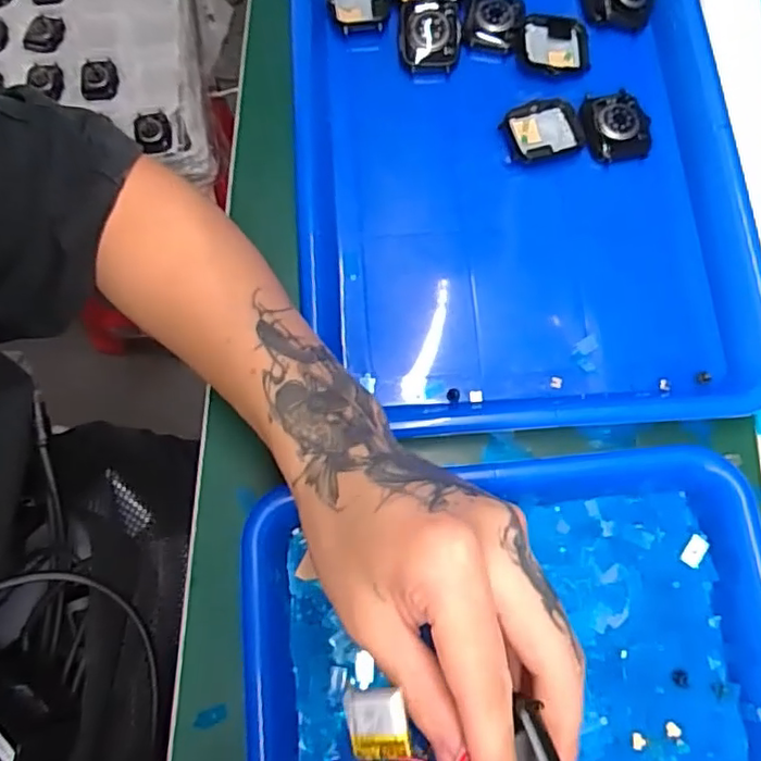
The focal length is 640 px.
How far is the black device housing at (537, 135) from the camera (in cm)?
39.1
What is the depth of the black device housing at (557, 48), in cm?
40.9
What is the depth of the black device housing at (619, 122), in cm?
39.4
